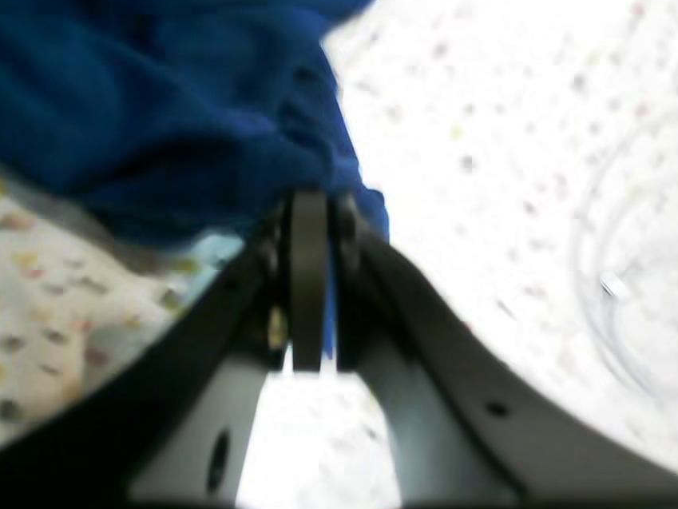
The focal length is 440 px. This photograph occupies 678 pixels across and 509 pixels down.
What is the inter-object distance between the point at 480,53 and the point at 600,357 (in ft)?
0.78

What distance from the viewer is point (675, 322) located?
34.8 cm

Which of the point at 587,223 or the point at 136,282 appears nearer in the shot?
the point at 136,282

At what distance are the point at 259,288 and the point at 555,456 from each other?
0.06 m

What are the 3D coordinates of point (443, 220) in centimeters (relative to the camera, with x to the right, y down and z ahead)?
(7.2, -2.3, 30.5)

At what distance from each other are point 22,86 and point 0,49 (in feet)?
0.08

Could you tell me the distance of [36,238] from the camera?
250 mm

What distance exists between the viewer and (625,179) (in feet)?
1.09

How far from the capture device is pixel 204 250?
272 mm

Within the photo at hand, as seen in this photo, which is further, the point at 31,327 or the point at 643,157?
the point at 643,157

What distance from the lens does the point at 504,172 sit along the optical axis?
31.3cm

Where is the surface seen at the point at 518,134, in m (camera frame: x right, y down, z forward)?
(0.127, -0.085, 0.315)

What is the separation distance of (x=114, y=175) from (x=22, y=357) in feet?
0.40

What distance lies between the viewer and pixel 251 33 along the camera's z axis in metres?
0.26

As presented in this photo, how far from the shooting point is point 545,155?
0.32 meters

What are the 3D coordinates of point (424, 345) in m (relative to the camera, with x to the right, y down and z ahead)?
(0.013, 0.014, 0.068)

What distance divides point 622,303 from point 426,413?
33.6 cm

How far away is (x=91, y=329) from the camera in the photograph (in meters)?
0.26

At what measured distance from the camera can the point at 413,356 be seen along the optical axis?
0.07 metres

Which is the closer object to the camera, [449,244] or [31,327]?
[31,327]

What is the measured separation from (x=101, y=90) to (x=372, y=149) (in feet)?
0.54
